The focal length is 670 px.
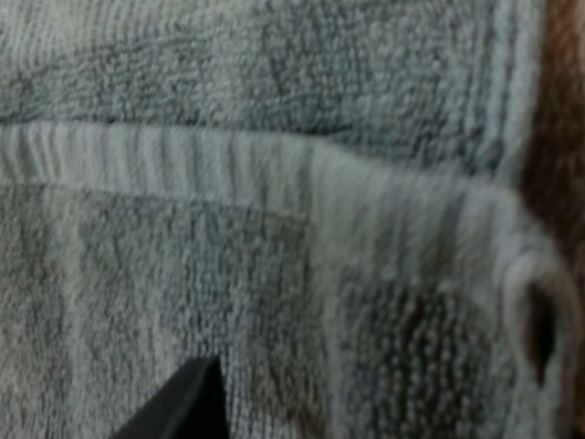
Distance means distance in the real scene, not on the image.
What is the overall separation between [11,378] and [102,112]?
0.079 metres

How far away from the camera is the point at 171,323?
5.88 inches

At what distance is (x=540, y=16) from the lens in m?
0.096

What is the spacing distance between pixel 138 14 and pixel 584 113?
91 mm

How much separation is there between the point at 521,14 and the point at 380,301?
0.049 meters

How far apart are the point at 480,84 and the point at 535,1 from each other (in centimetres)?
1.3

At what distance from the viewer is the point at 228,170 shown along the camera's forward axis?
13.5 centimetres

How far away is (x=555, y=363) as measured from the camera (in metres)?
0.098

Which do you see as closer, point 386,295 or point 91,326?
point 386,295

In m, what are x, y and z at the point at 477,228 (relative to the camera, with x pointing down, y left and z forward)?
(0.001, -0.028, 0.103)

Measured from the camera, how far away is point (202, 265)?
143mm

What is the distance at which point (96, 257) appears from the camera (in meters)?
0.159

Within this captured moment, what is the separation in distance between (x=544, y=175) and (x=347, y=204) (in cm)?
3.3

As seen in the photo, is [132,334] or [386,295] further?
[132,334]

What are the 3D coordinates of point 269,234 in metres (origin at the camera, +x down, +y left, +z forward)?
(0.003, 0.005, 0.131)

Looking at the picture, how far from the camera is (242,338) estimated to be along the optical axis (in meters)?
0.139

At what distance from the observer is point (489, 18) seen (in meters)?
0.101

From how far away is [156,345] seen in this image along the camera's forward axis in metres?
0.151

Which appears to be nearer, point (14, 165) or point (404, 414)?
point (404, 414)

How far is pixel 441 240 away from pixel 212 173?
52 millimetres

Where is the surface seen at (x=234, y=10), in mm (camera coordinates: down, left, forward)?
(-39, 11, 128)
